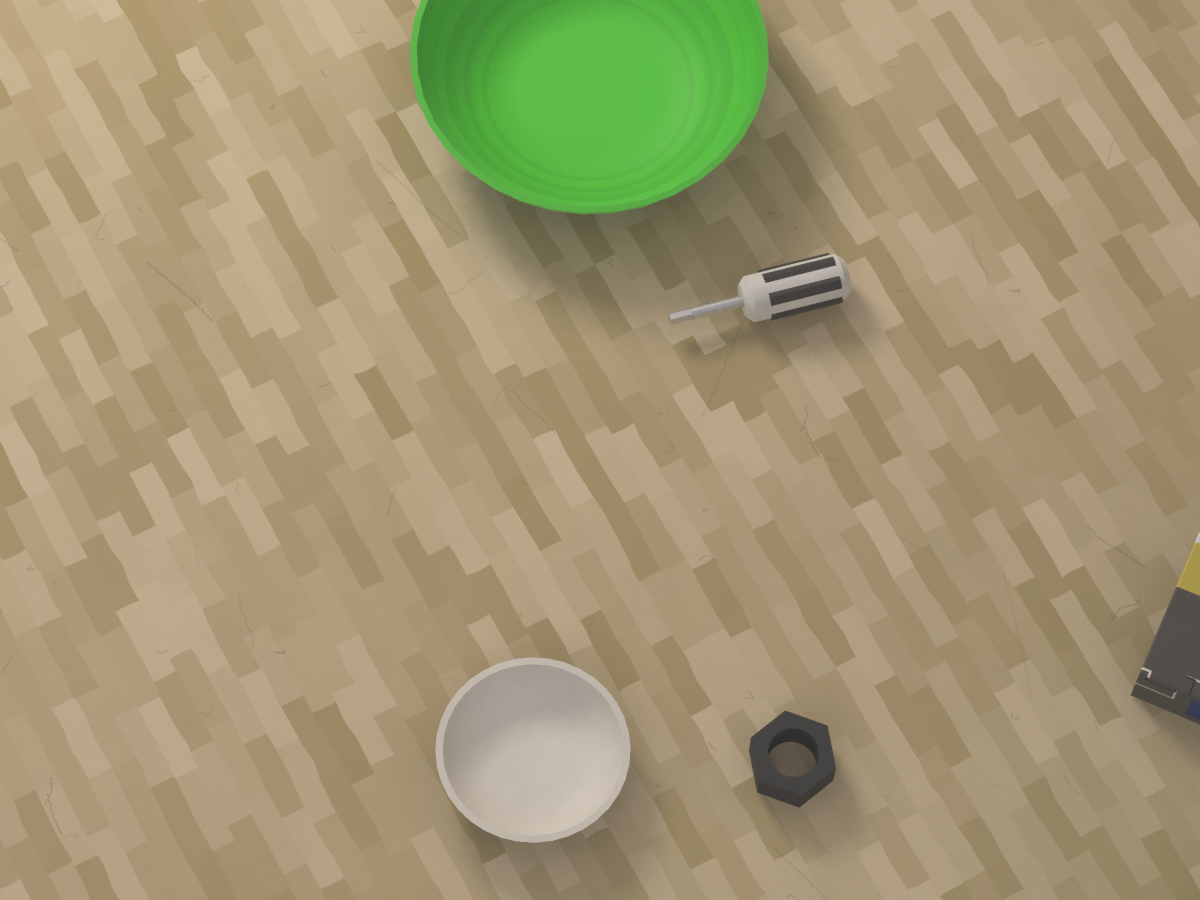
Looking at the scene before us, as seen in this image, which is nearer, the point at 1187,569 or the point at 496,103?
the point at 1187,569

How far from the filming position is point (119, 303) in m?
1.717

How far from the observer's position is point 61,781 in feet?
5.353

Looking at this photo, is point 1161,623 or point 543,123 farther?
point 543,123

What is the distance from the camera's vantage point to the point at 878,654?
165.9cm

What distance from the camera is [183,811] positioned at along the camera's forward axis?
5.339 ft

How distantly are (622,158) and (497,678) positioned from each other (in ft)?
0.829

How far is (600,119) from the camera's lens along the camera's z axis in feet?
5.746

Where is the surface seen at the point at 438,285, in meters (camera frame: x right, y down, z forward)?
(-0.070, -0.071, 1.723)

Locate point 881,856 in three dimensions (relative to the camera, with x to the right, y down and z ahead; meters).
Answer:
(0.115, 0.167, 1.624)

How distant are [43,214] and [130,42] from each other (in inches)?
3.63

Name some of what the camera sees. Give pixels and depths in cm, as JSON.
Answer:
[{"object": "screwdriver", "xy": [782, 291], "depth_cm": 170.1}]

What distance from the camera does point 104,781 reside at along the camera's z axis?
5.354 feet

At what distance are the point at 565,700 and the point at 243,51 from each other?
0.340m

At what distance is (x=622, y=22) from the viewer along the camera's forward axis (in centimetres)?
177.1

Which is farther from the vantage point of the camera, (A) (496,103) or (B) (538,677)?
(A) (496,103)

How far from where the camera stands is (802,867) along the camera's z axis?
5.321 feet

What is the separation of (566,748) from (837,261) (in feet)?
0.805
